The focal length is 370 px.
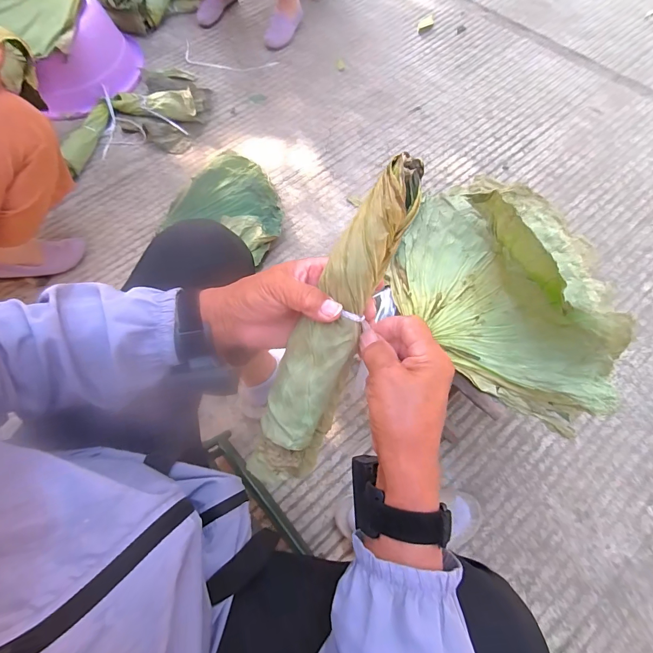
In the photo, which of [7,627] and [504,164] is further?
[504,164]

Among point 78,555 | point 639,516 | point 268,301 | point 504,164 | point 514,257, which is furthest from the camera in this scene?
point 504,164

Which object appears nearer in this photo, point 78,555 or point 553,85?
point 78,555

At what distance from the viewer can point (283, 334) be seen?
0.379m

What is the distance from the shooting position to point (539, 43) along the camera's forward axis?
1.266 meters

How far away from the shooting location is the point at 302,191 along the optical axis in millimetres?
1087

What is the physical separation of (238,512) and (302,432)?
0.143m

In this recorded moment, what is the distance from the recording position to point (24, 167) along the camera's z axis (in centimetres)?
73.0

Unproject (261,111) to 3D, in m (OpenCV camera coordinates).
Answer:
(-0.212, -0.699, 1.203)

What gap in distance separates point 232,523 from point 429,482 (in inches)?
9.73

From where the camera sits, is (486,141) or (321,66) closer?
(486,141)

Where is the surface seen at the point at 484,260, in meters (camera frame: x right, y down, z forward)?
(0.268, -0.112, 0.627)

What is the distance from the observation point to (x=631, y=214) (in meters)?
0.985

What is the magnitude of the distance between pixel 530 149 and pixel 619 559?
1.039m

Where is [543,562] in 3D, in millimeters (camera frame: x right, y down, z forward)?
(411, 447, 702)

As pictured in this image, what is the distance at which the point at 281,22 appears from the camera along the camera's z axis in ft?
4.327

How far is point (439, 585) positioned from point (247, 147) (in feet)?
3.904

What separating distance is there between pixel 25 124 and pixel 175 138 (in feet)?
1.624

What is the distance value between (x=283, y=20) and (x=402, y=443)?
1.581m

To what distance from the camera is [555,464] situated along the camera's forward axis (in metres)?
0.768

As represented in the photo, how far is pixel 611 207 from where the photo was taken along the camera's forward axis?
0.998 meters

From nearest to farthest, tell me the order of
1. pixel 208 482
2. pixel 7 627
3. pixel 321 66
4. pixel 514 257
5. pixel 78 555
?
pixel 7 627 → pixel 78 555 → pixel 208 482 → pixel 514 257 → pixel 321 66

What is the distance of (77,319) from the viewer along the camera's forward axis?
345 millimetres
